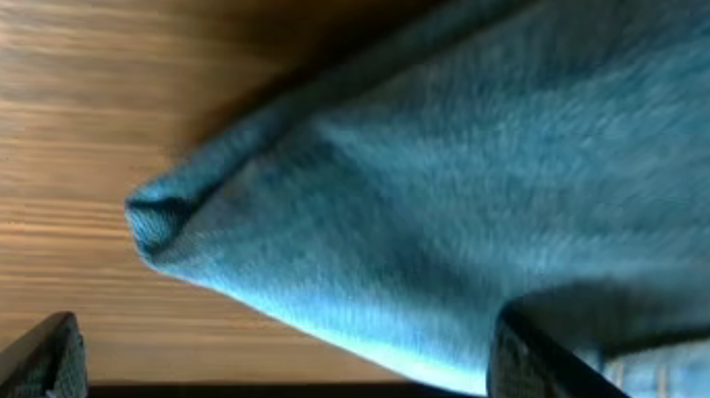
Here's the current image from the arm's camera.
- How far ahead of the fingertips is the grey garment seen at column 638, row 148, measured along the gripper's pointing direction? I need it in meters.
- 0.014m
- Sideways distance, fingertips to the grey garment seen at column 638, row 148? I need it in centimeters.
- right: 5.1cm
